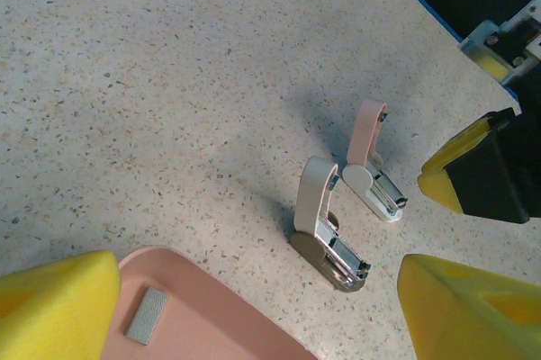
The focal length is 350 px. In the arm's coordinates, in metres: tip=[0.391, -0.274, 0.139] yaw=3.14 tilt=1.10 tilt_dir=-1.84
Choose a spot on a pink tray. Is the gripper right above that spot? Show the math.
Pink tray: at (205, 323)
Going straight down, the gripper lands at: (155, 316)
Offset right in the picture: about 0.029 m
Offset up in the picture: about -0.001 m
Picture right, in the arm's axes = (cos(yaw), sin(yaw)) = (cos(3.14), sin(3.14)) = (-1.000, 0.002)
Picture up, in the arm's axes = (-sin(yaw), cos(yaw)) = (-0.002, -1.000)
Move = offset right * picture right + offset up * picture up = 0.029 * (-1.000, 0.002) + (-0.001) * (-0.002, -1.000) = (-0.029, 0.001) m
Goal = tip + move = (0.391, -0.274) + (-0.029, 0.001) = (0.362, -0.273) m
Distance to move = sqrt((-0.029)^2 + 0.001^2) = 0.029 m
Lined up (within 0.02 m)? 0.029 >= 0.02, so no
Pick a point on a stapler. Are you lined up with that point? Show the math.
Stapler: at (316, 238)
Going straight down, the gripper lands at: (155, 316)
Offset right in the picture: about 0.093 m
Offset up in the picture: about 0.050 m
Picture right, in the arm's axes = (cos(yaw), sin(yaw)) = (cos(3.14), sin(3.14)) = (-1.000, 0.002)
Picture up, in the arm's axes = (-sin(yaw), cos(yaw)) = (-0.002, -1.000)
Move = offset right * picture right + offset up * picture up = 0.093 * (-1.000, 0.002) + 0.050 * (-0.002, -1.000) = (-0.093, -0.050) m
Goal = tip + move = (0.391, -0.274) + (-0.093, -0.050) = (0.298, -0.324) m
Distance to move = sqrt((-0.093)^2 + (-0.050)^2) = 0.106 m
Lined up (within 0.02 m)? 0.106 >= 0.02, so no
